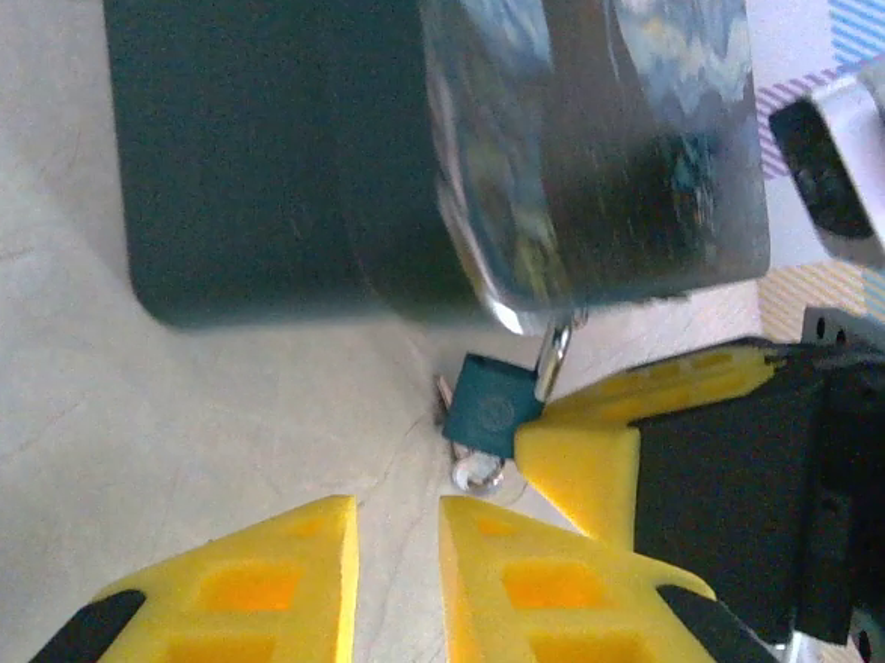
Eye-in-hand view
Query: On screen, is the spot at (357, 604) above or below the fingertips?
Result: Below.
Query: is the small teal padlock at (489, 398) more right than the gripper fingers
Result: Yep.
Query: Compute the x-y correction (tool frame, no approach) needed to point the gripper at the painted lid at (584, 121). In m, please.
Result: 0.026 meters right, then 0.059 meters up.
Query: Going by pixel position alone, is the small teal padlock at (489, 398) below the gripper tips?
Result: Nope.
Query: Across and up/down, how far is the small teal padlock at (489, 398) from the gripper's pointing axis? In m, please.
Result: 0.025 meters right, then 0.022 meters down.
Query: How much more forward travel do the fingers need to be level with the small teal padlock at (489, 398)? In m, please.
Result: 0.065 meters.
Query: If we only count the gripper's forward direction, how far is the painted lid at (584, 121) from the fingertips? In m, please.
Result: 0.019 meters.
